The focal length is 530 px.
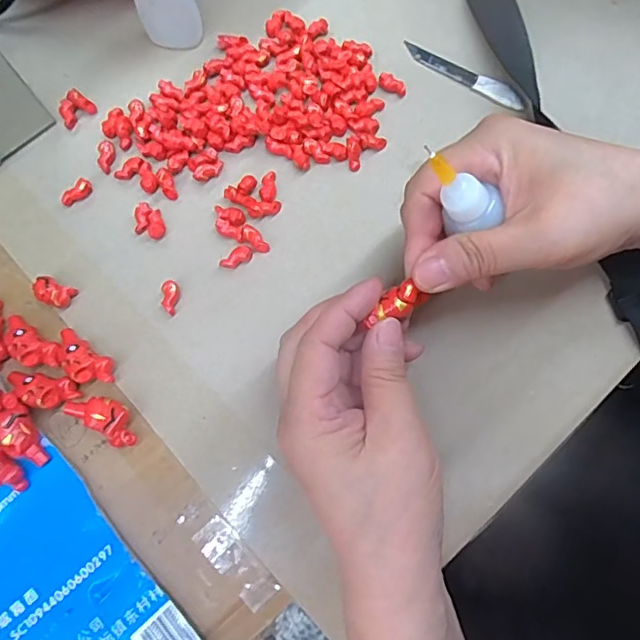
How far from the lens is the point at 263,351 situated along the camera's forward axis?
279 mm

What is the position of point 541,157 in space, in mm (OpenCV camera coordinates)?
(87, -63, 206)

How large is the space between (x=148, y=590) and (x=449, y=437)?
16.4 cm

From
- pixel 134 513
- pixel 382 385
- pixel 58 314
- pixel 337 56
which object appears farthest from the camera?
pixel 337 56

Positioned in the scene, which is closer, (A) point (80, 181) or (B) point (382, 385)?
(B) point (382, 385)

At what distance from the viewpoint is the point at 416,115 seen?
1.034 feet

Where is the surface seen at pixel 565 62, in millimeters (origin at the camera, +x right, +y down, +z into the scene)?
(149, -157, 320)

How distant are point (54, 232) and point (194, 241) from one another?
0.082 m

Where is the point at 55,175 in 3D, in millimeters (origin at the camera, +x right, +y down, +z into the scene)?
(-156, -86, 312)

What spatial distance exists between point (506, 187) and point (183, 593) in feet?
0.771

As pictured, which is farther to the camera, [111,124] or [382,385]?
[111,124]

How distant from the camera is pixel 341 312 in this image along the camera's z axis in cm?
22.3

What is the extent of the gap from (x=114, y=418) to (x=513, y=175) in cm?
21.4

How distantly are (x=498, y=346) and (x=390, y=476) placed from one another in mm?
110

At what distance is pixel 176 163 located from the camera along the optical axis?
1.005 feet

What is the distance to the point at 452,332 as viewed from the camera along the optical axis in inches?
10.94

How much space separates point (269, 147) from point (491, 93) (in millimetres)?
137

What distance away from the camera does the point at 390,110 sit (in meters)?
0.316

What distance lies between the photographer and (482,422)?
274 mm

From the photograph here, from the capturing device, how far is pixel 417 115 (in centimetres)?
31.5

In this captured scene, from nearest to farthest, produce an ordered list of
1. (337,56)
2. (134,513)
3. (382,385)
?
(382,385) < (134,513) < (337,56)

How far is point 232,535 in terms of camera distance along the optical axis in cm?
25.8

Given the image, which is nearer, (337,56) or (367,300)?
(367,300)
